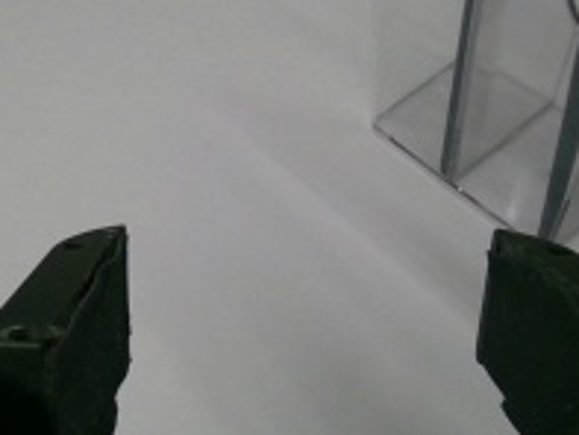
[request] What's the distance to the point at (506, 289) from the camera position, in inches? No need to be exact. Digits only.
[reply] 4
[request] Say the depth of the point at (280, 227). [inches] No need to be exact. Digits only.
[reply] 9
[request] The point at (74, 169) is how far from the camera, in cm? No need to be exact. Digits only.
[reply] 26
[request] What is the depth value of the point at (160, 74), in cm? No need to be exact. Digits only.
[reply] 29
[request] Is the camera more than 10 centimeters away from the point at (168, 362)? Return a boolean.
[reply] true
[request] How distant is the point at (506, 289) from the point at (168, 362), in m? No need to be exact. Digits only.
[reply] 0.14
